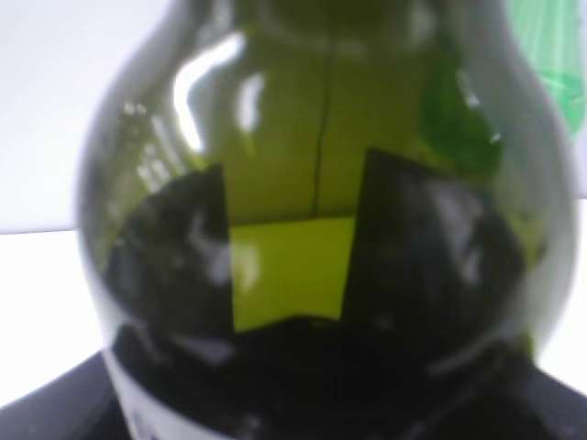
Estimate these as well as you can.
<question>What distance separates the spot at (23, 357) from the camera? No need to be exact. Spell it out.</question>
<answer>Twenty-five centimetres</answer>
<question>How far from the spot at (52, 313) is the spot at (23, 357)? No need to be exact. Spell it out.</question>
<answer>Four centimetres</answer>
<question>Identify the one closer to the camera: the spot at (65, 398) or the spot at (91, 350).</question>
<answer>The spot at (65, 398)</answer>
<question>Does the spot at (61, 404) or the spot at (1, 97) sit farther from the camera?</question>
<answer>The spot at (1, 97)</answer>
